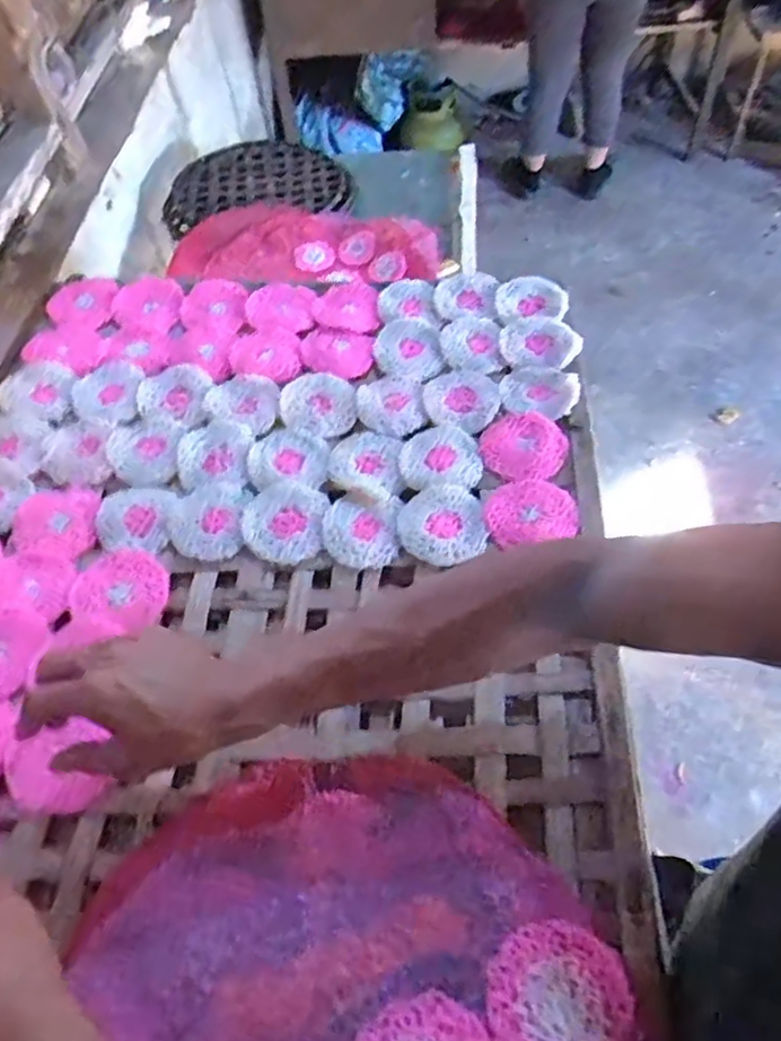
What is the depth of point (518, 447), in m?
0.670
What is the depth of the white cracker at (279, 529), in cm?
63.8
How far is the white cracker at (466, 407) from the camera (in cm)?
71.3
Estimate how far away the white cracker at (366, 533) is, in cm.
63.0
